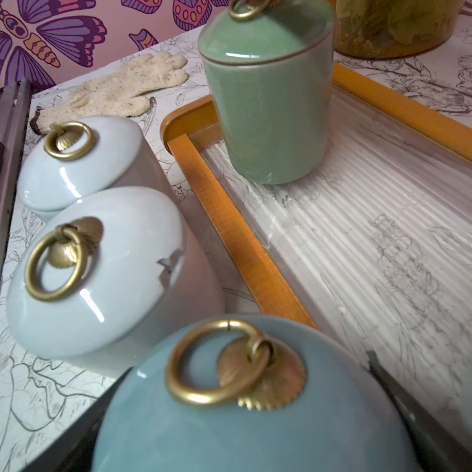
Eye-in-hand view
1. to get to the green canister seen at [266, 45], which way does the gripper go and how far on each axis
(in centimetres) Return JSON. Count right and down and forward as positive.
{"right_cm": 0.5, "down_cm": -10.7, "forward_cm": 9.6}
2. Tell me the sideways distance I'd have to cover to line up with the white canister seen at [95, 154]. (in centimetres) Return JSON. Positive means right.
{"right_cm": -8.4}
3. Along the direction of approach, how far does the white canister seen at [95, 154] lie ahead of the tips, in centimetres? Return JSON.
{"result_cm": 7.9}
